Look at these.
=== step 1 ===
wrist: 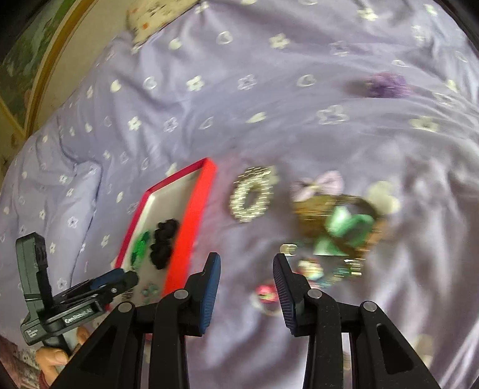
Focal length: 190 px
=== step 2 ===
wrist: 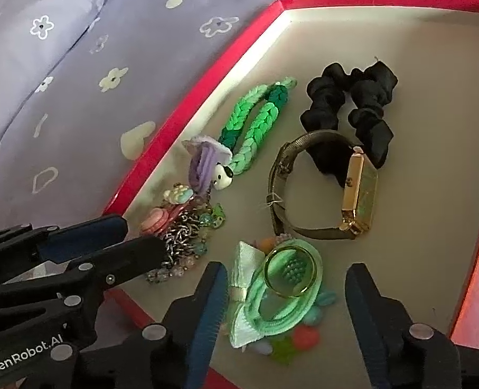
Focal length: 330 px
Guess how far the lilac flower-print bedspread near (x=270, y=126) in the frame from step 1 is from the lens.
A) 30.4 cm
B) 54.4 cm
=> A) 30.4 cm
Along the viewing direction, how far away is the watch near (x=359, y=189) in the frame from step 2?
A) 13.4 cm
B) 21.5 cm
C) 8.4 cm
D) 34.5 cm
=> A) 13.4 cm
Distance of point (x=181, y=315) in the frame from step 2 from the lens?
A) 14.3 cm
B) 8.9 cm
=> B) 8.9 cm
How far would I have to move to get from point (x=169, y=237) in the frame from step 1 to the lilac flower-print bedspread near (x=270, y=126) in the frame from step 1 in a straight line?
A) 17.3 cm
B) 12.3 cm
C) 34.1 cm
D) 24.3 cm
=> D) 24.3 cm
